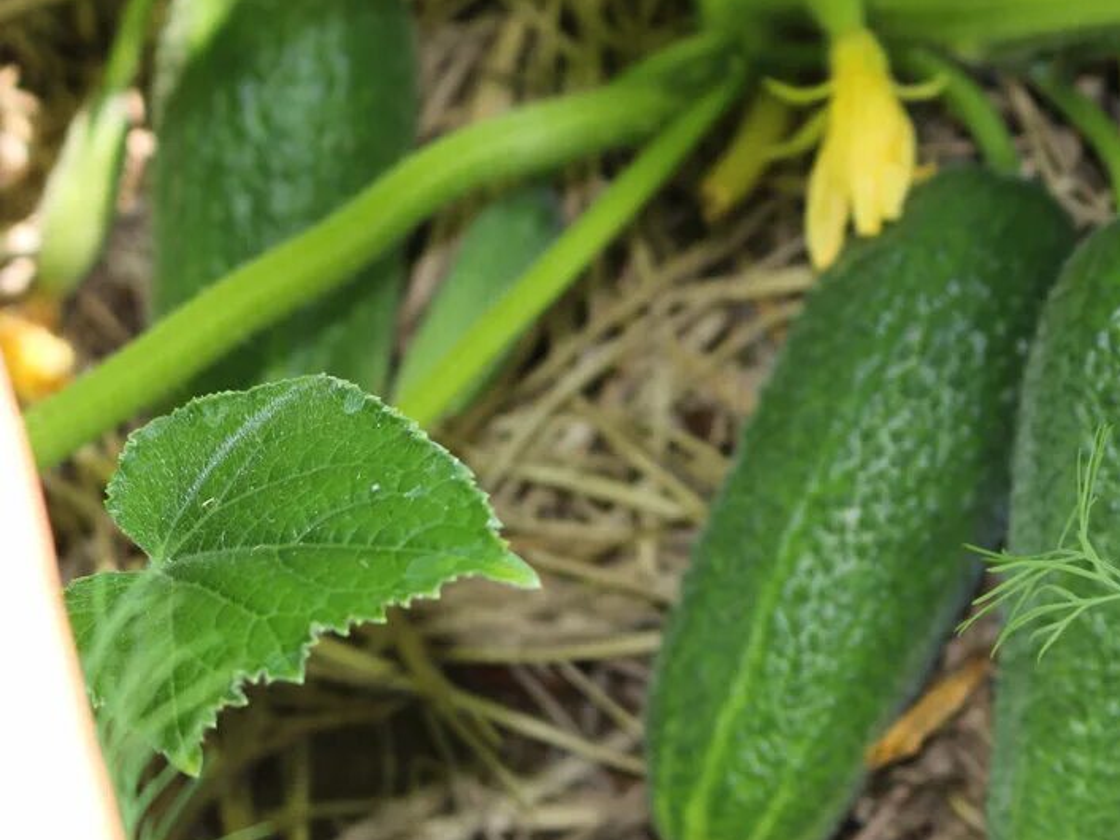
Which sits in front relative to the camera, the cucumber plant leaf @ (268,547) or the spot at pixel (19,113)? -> cucumber plant leaf @ (268,547)
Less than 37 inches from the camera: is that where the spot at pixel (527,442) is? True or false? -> true
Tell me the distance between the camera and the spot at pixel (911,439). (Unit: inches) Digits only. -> 19.0
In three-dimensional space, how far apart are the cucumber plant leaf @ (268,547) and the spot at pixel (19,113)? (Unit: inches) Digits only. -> 8.5
